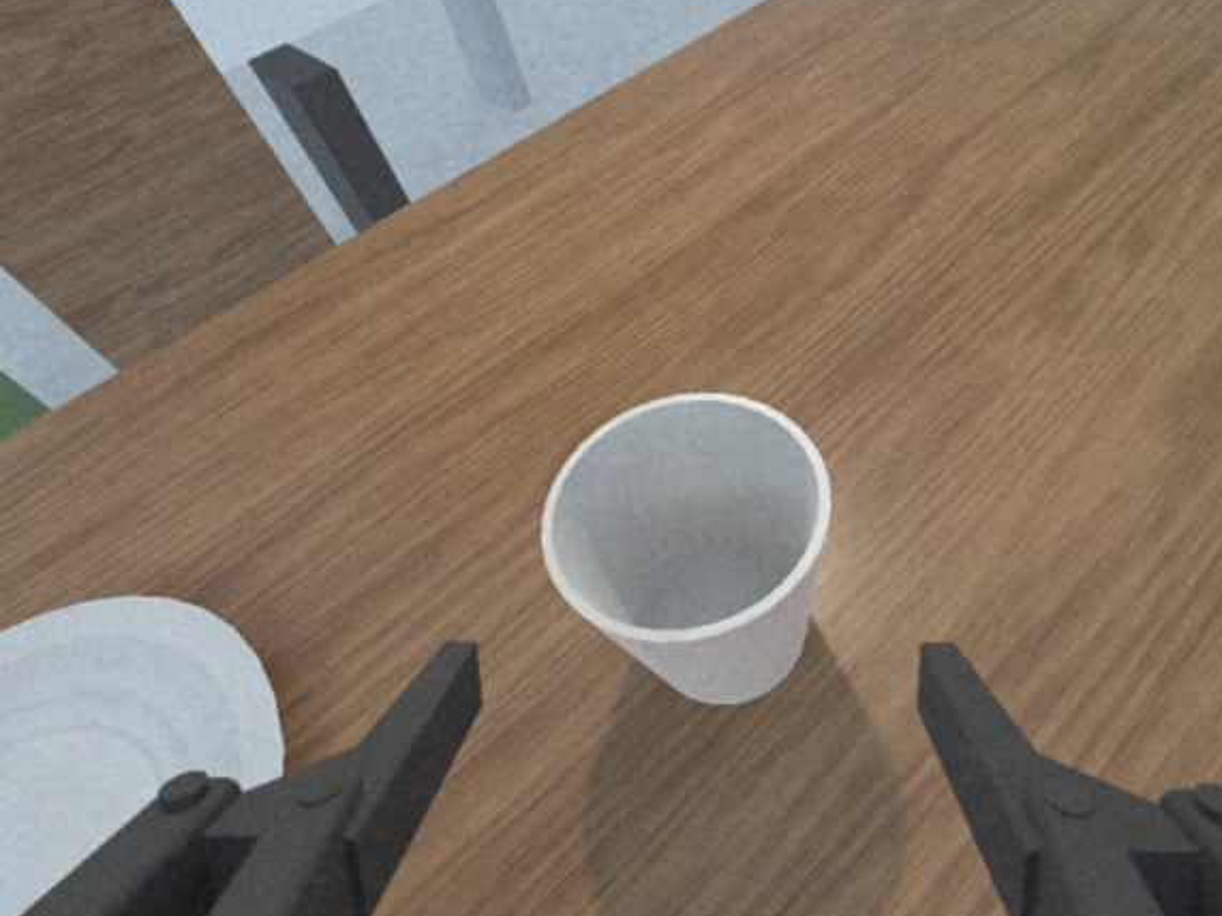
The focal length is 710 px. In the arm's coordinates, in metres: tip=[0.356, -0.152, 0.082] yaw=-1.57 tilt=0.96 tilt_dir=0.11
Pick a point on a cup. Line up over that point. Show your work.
Cup: at (694, 540)
Spot straight below the gripper: (784, 856)
Error right in the picture ~ -0.026 m
Error up in the picture ~ 0.103 m
Picture right, in the arm's axes = (cos(yaw), sin(yaw)) = (cos(-1.57), sin(-1.57)) = (0.001, -1.000)
Picture up, in the arm's axes = (-sin(yaw), cos(yaw)) = (1.000, 0.001)
Move = error right * picture right + error up * picture up = -0.026 * (0.001, -1.000) + 0.103 * (1.000, 0.001) = (0.103, 0.026) m
Target = tip + move = (0.356, -0.152) + (0.103, 0.026) = (0.459, -0.126) m
Distance to move = sqrt(0.103**2 + 0.026**2) = 0.106 m
Lined up before the move (within 0.02 m)? 0.106 >= 0.02, so no
